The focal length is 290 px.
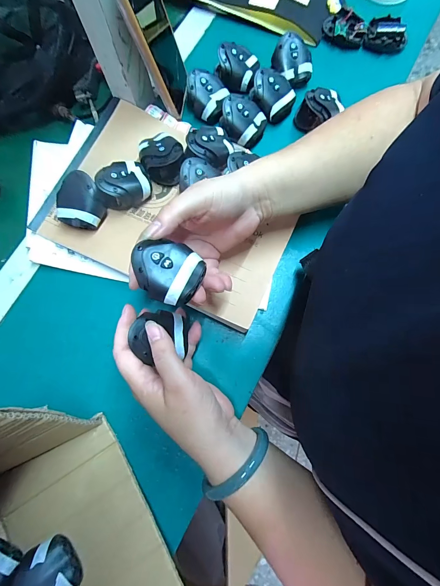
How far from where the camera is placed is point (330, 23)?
42.4 centimetres

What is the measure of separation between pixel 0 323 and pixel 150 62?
349mm

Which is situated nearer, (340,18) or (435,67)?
(340,18)

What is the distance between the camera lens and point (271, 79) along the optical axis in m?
0.37

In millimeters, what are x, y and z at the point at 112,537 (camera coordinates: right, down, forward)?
(-108, 245, 290)

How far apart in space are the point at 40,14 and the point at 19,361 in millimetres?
470

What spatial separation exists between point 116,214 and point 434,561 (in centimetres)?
38.8

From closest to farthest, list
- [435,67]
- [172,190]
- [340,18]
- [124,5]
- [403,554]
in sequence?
1. [403,554]
2. [124,5]
3. [172,190]
4. [340,18]
5. [435,67]

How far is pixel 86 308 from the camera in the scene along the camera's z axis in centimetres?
35.4

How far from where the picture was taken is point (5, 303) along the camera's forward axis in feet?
1.15

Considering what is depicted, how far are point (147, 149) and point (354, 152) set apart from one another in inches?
9.10

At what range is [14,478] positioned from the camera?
0.30 m

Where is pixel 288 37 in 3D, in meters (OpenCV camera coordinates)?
(0.090, -0.340, 0.385)

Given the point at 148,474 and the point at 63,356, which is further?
the point at 63,356

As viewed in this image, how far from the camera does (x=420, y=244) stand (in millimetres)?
166

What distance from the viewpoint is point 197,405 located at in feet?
0.75

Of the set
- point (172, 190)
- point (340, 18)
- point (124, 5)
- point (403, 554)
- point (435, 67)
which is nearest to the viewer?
point (403, 554)

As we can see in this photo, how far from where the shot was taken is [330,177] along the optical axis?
0.29 metres

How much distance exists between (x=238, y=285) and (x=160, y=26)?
1.405ft

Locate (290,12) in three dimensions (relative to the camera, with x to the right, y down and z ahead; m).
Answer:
(0.102, -0.403, 0.416)

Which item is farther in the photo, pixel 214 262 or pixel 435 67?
pixel 435 67

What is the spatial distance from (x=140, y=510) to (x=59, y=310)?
9.37 inches

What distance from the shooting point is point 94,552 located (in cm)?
28.5
